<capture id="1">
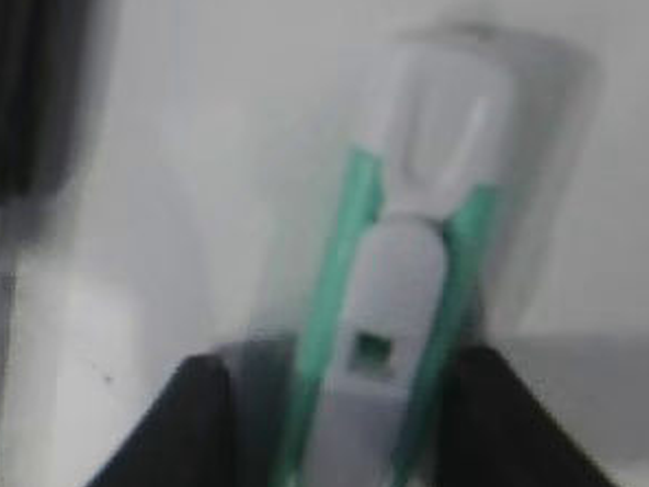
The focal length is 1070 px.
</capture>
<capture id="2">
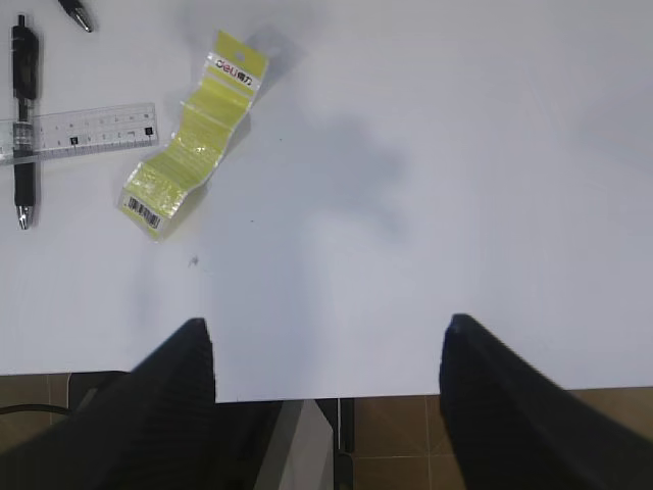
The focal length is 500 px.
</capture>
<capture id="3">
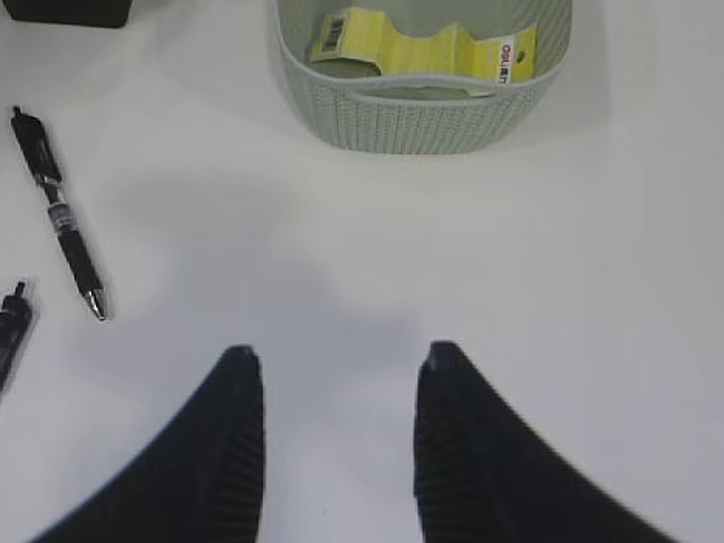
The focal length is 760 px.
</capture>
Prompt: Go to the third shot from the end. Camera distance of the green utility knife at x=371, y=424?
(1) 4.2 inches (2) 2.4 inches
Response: 1

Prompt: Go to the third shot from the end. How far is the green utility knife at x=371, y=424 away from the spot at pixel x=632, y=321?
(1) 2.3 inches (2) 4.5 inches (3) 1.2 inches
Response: 3

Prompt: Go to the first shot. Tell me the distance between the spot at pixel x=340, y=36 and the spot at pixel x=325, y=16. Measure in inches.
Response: 0.1 inches

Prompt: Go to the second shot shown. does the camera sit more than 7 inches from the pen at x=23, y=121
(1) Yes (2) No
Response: 1

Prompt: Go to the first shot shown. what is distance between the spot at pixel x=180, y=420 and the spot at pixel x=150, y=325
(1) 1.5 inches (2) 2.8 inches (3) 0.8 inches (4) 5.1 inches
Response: 3

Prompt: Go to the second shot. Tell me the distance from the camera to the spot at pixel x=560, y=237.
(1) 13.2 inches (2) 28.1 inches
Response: 1

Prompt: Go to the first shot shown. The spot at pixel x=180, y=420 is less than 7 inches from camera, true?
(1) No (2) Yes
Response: 2

